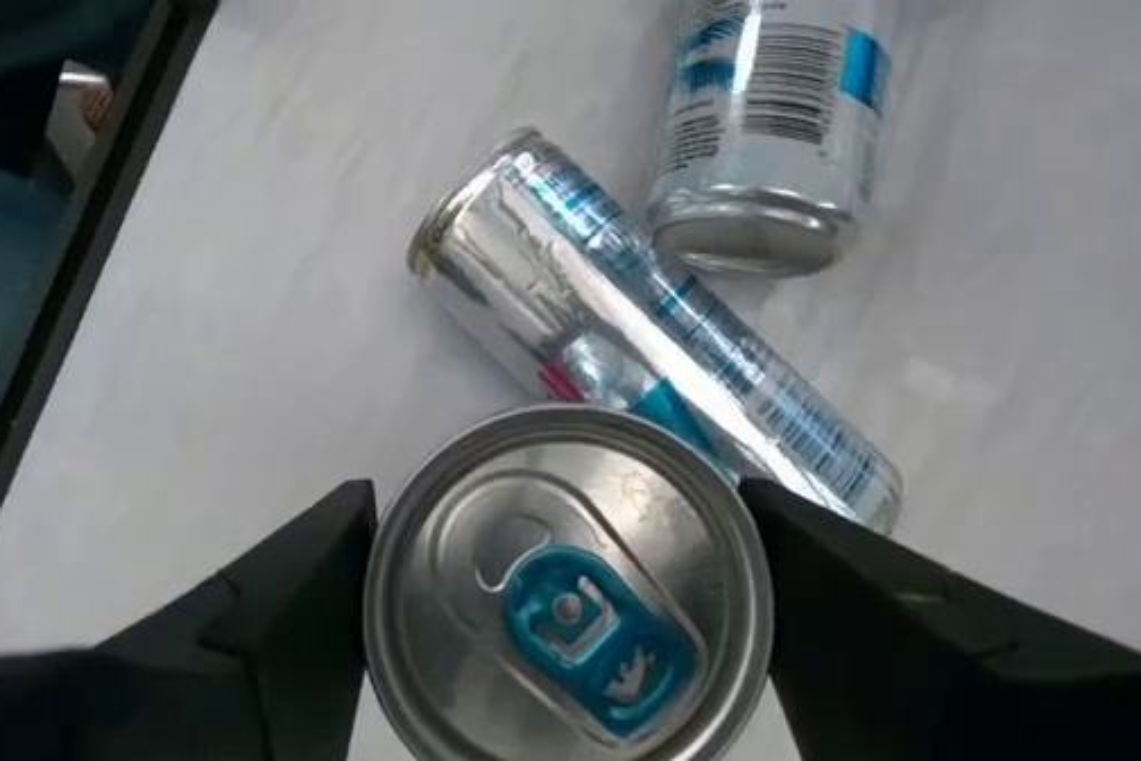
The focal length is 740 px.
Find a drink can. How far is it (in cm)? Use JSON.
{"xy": [777, 89], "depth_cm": 18.1}
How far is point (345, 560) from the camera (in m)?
0.085
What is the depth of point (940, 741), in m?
0.065
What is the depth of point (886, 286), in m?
0.231
